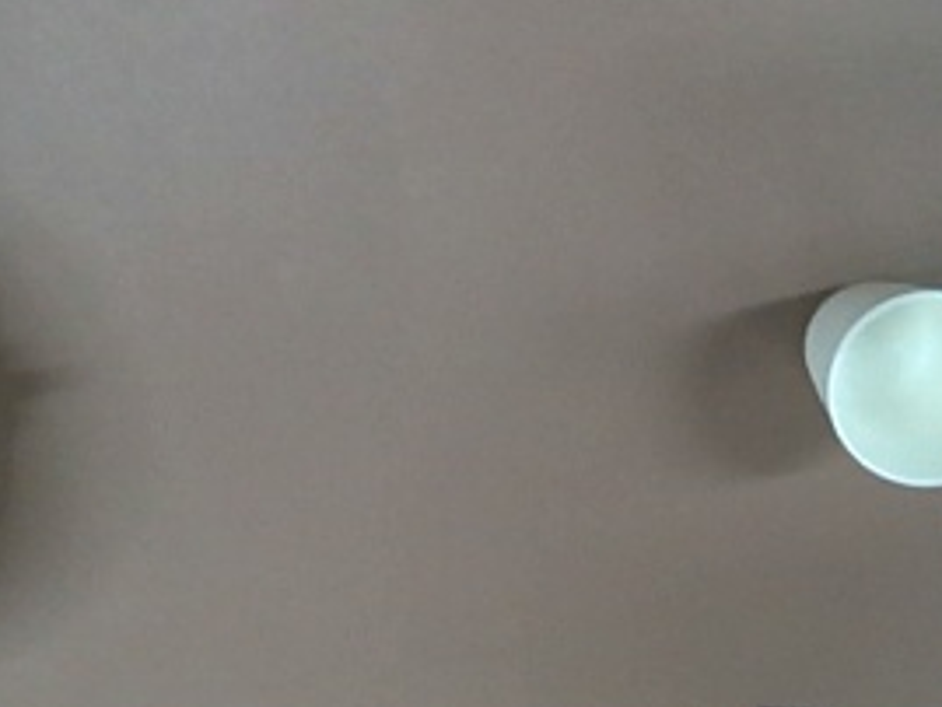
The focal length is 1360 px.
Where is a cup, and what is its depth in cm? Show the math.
Pixel: (922, 376)
Endpoints: (919, 288), (919, 484)
Size in pixels = 484 - 288 = 196 px
Physical size ≈ 7.6 cm
Distance = focal length × physical size / size in pixels = 1360 × 7.6 / 196 = 52.7 cm
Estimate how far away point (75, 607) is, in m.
0.63
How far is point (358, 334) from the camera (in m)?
0.61
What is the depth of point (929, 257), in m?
0.59
